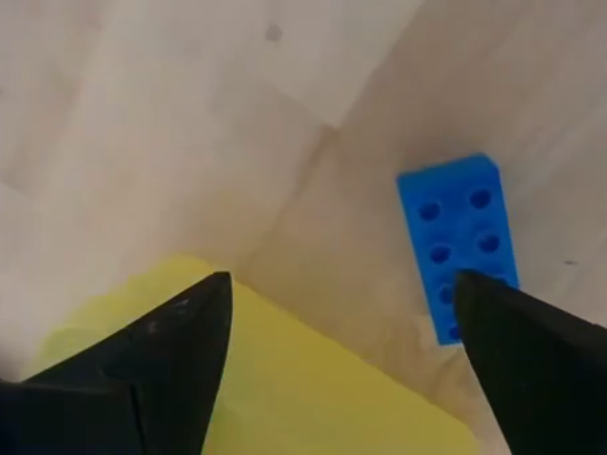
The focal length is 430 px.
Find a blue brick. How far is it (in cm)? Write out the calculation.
Pixel: (450, 193)
Edges: (416, 261), (510, 237)
Apparent size = sqrt((510 - 416)**2 + (261 - 237)**2) = 97 px
Actual size ~ 3.2 cm
Depth = focal length * actual size / apparent size = 430 * 3.2 / 97 = 14.2 cm
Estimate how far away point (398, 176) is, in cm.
15.9
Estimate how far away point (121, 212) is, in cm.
18.2
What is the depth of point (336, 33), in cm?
14.6
